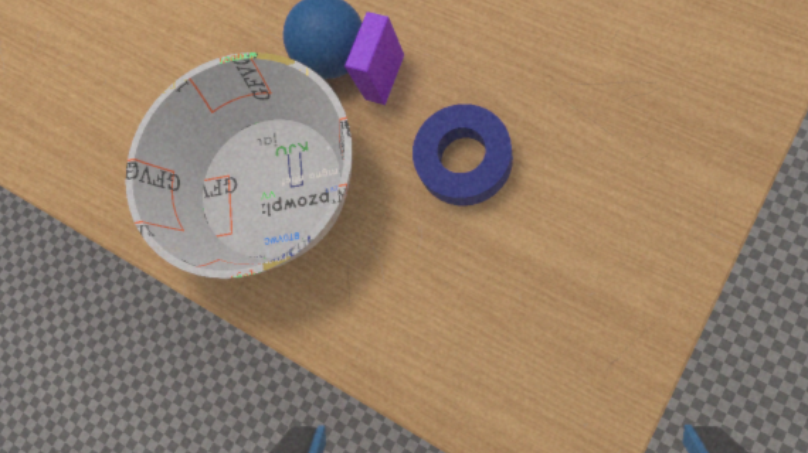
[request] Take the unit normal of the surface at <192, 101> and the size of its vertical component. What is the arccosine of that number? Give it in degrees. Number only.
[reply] 72
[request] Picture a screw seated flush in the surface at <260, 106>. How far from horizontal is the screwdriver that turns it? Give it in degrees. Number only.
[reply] 22
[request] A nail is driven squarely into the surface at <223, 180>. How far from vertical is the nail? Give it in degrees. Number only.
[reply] 0
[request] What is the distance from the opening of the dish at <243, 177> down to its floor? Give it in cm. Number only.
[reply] 5.4
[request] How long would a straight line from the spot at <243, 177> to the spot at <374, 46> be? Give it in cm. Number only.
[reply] 13.4
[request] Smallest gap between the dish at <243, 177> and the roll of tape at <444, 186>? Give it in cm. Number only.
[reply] 4.1
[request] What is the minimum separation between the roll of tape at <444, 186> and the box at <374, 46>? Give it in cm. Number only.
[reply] 3.9
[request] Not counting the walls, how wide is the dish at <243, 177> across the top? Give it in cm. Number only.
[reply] 13.9
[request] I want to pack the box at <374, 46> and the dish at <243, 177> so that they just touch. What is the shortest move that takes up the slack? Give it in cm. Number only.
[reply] 1.9
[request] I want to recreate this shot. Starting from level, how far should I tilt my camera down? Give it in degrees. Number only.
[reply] 71
